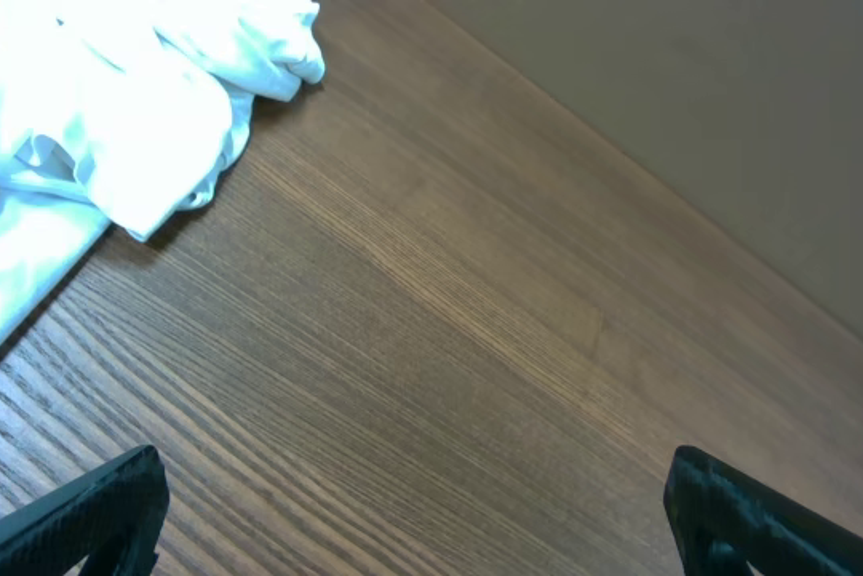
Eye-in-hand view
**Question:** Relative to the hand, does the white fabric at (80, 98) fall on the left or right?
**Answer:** left

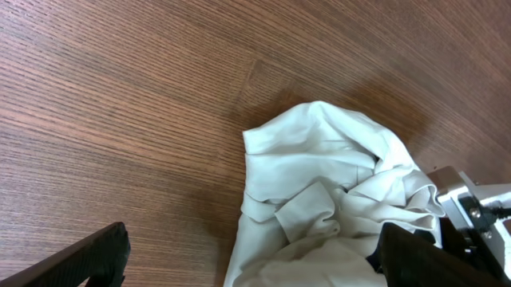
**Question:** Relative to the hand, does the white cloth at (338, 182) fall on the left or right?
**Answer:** right

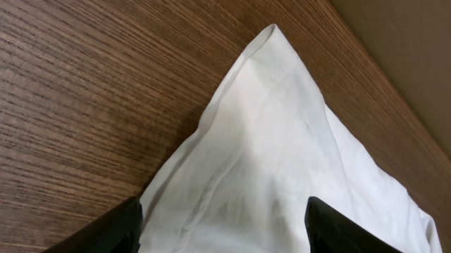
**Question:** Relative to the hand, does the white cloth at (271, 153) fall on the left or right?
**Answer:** right

